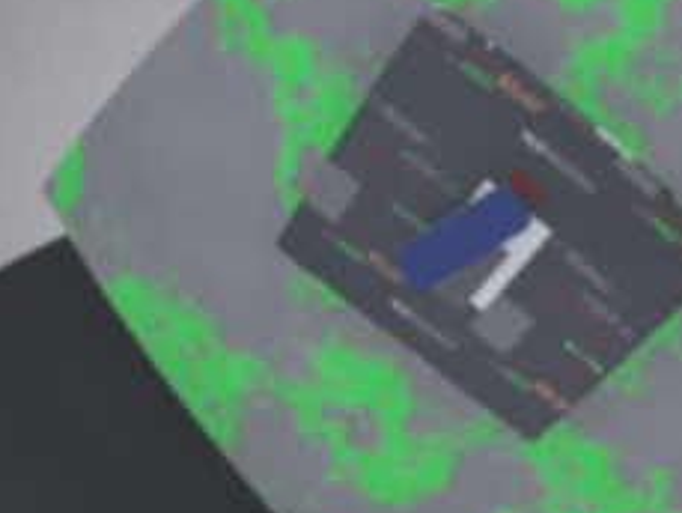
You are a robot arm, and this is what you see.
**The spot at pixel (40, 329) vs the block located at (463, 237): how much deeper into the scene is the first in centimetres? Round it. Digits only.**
32

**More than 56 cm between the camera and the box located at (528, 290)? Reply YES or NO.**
NO

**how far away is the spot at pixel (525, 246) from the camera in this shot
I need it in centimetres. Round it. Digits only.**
32

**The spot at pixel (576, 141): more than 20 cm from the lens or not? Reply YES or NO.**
YES

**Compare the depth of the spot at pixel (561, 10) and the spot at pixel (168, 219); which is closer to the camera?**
spot at pixel (561, 10)

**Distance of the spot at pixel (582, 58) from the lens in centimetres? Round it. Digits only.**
30

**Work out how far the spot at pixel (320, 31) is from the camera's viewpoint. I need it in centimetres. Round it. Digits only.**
35

